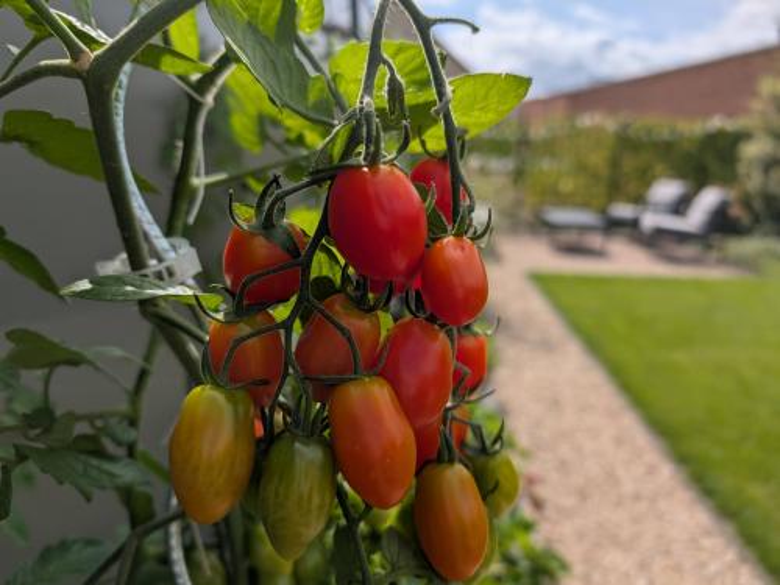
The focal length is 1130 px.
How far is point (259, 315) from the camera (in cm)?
35.8
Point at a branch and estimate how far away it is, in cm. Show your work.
Pixel: (195, 144)
Edge pixels: (172, 234), (222, 53)
Apparent size = sqrt((222 - 172)^2 + (234 - 53)^2) = 188 px
Actual size: about 7.7 cm
Depth = focal length * actual size / apparent size = 1130 * 7.7 / 188 = 46.3 cm
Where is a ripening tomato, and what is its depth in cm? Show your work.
Pixel: (212, 451)
Edge pixels: (202, 523), (220, 389)
Apparent size = sqrt((220 - 202)^2 + (523 - 389)^2) = 135 px
Actual size: about 4.1 cm
Depth = focal length * actual size / apparent size = 1130 * 4.1 / 135 = 34.3 cm
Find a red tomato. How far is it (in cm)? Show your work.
Pixel: (372, 440)
Edge pixels: (356, 381), (390, 506)
Apparent size = sqrt((390 - 356)^2 + (506 - 381)^2) = 130 px
Actual size: about 3.9 cm
Depth = focal length * actual size / apparent size = 1130 * 3.9 / 130 = 33.9 cm
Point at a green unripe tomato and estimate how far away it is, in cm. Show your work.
Pixel: (297, 492)
Edge pixels: (287, 559), (304, 437)
Apparent size = sqrt((304 - 287)^2 + (559 - 437)^2) = 123 px
Actual size: about 3.8 cm
Depth = focal length * actual size / apparent size = 1130 * 3.8 / 123 = 34.9 cm
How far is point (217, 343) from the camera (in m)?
0.35
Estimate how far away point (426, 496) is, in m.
0.39
